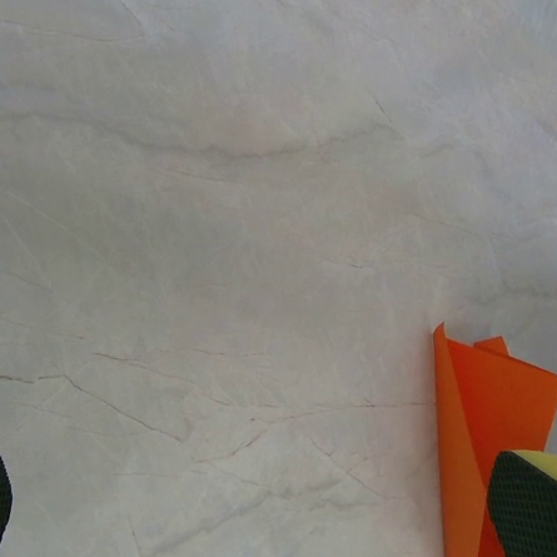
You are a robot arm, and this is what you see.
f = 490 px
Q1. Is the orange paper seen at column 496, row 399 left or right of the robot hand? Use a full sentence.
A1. In this image, the orange paper seen at column 496, row 399 sits on the gripper's right.

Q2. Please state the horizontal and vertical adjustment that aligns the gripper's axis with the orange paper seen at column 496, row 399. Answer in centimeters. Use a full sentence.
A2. In the end effector's frame, pointing the fingers straight at the orange paper seen at column 496, row 399 calls for a shift of 14.8cm right and 11.0cm down.

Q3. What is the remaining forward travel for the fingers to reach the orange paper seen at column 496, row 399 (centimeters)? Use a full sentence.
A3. The fingertips would come level with the orange paper seen at column 496, row 399 after a forward move of 16.1cm.

